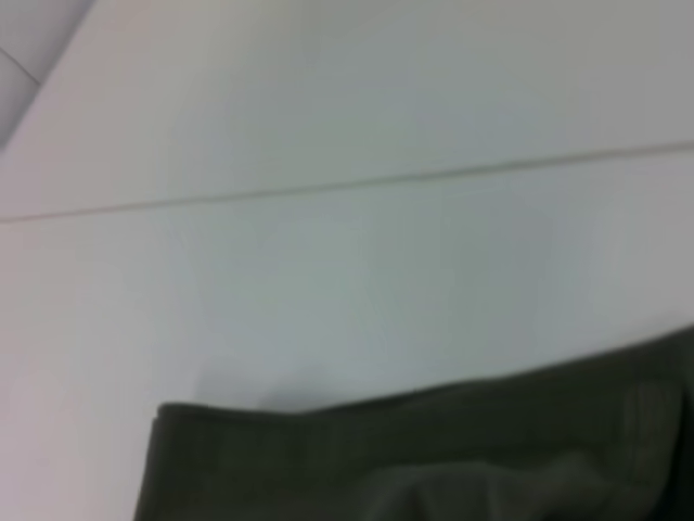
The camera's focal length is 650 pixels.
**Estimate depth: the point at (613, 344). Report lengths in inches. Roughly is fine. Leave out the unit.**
10

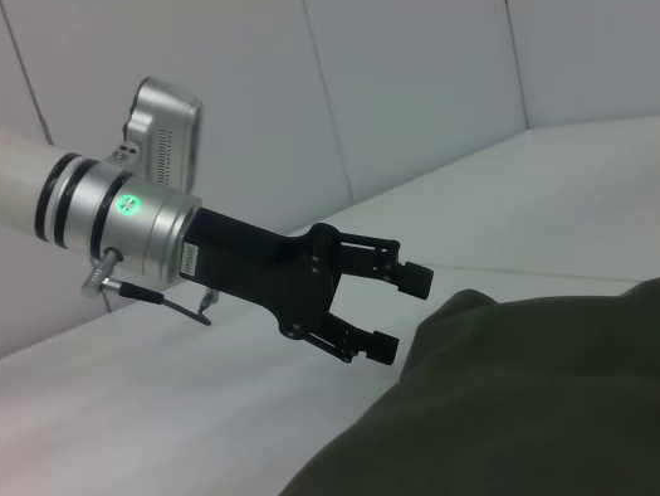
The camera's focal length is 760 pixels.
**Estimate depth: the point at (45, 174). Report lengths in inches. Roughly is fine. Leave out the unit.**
18

